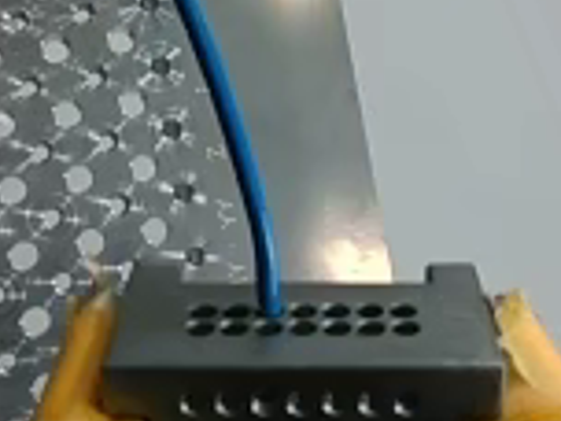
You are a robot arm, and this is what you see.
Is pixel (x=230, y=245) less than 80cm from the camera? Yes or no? yes
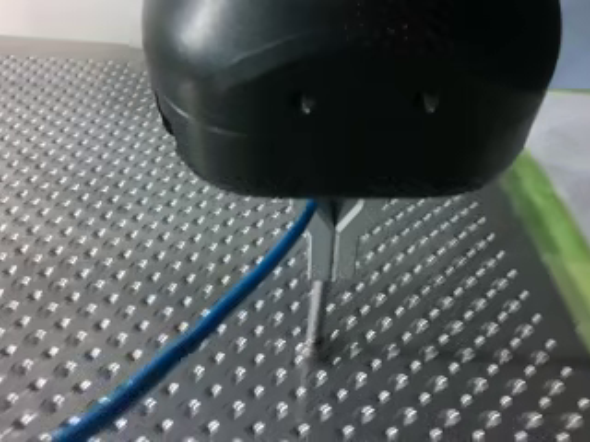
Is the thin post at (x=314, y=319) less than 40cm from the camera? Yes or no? yes
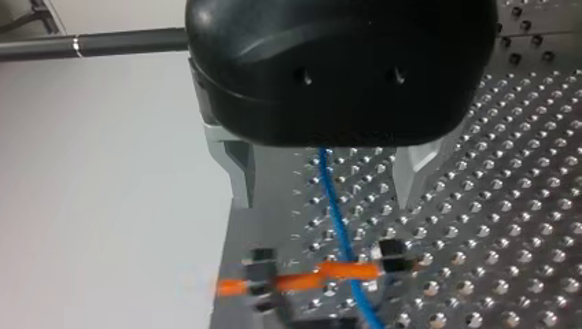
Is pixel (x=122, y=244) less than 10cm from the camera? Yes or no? no
